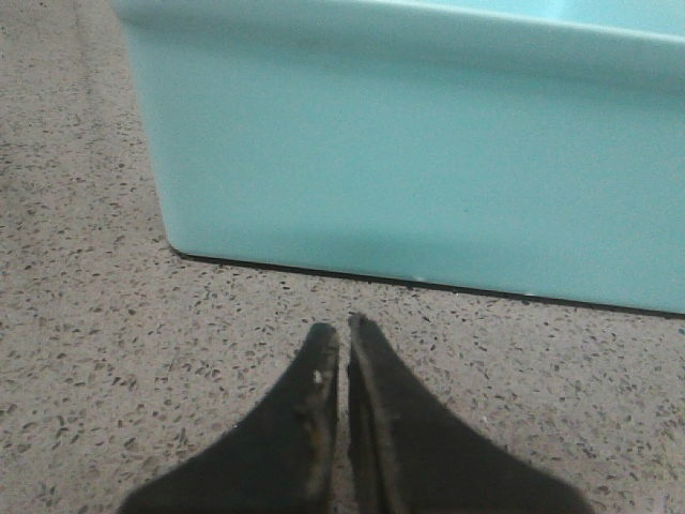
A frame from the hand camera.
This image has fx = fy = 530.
(1) Which one is more distant from the lens: the spot at x=667, y=332 or the spot at x=89, y=114?
Solution: The spot at x=89, y=114.
(2) Which one is more distant from the lens: the spot at x=326, y=420 or the spot at x=169, y=142?
Solution: The spot at x=169, y=142.
(3) Which one is more distant from the lens: the spot at x=413, y=291 or the spot at x=397, y=386?
Solution: The spot at x=413, y=291.
(4) Depth to the spot at x=533, y=375, please.
Solution: 17.6 centimeters.
